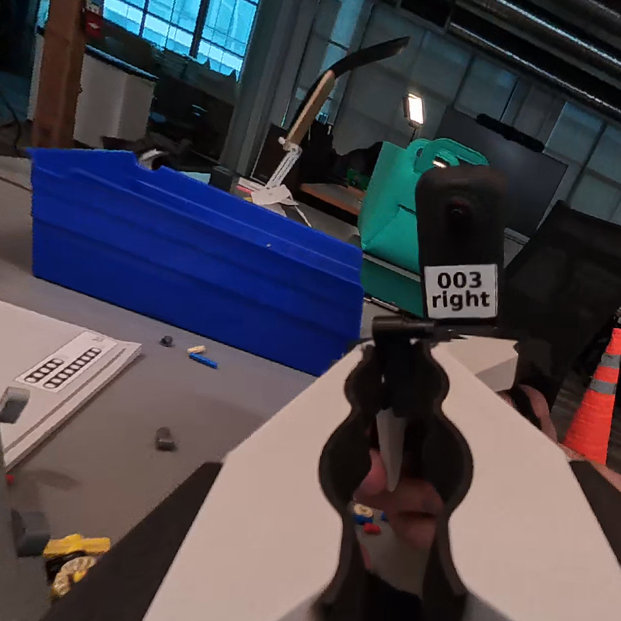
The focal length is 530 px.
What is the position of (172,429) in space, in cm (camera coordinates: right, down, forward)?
(-8.6, 8.2, 35.6)

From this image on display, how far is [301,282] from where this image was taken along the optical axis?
487 millimetres

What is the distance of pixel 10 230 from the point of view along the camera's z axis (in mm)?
617

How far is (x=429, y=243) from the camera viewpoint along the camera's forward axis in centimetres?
28.6

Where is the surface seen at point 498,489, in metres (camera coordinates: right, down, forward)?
(0.032, 0.030, 0.081)

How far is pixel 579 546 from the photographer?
68 millimetres

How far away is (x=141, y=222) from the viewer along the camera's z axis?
49.0 centimetres

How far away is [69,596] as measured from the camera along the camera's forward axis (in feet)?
0.237

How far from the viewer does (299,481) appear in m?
0.089

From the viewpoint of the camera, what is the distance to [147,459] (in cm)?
31.9

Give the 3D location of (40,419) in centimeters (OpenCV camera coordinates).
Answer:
(-14.6, 6.6, 32.0)

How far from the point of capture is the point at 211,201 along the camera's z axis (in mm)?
684
